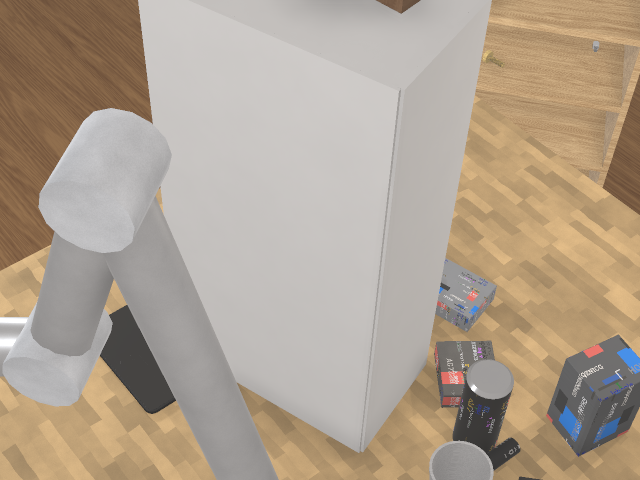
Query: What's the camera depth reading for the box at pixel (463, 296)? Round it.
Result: 137 cm
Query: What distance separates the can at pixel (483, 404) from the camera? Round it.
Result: 115 cm
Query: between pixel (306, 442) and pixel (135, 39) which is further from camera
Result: pixel (135, 39)
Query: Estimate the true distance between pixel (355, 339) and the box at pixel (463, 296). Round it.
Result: 32 cm
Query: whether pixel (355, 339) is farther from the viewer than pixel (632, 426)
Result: no
